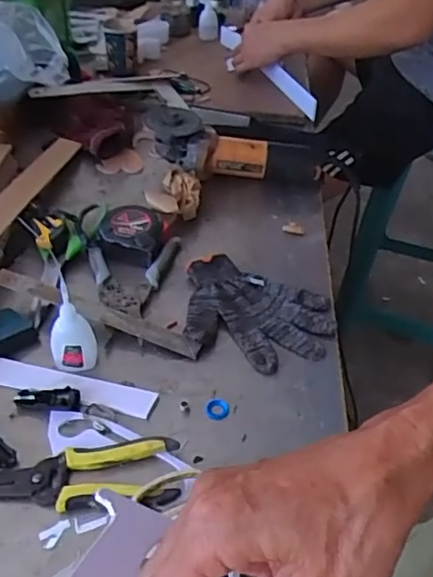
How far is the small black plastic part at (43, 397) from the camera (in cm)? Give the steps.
Edge pixels: (14, 397), (80, 397)
Real size ~ 6.6 cm
Apparent size = 80 - 14 = 66 px
Focal length ~ 590 px
Distance from the camera = focal length * real size / apparent size = 590 * 6.6 / 66 = 59.0 cm
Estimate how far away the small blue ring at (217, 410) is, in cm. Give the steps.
Edge pixels: (205, 409), (230, 409)
Real size ~ 2.5 cm
Apparent size = 230 - 205 = 25 px
Distance from the camera = focal length * real size / apparent size = 590 * 2.5 / 25 = 59.0 cm
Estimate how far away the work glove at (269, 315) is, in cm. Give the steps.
Edge pixels: (186, 271), (335, 334)
Real size ~ 18.9 cm
Apparent size = sqrt((335 - 186)**2 + (334 - 271)**2) = 162 px
Distance from the camera = focal length * real size / apparent size = 590 * 18.9 / 162 = 68.8 cm
